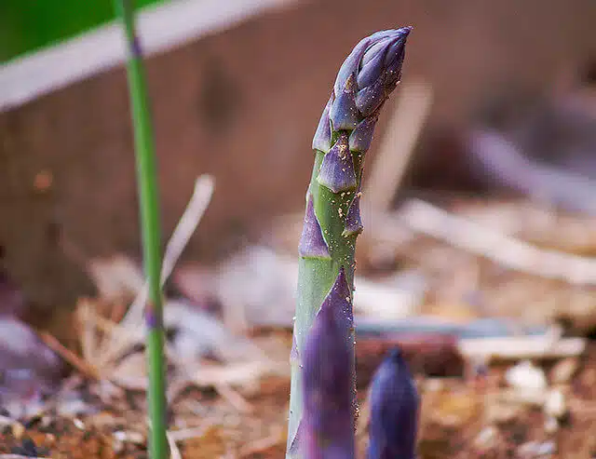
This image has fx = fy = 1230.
The image puts the purple asparagus tip at (358, 103) at a depth of 25.6 cm.
Lengthwise, the purple asparagus tip at (358, 103) comes in at around 3.5 cm.
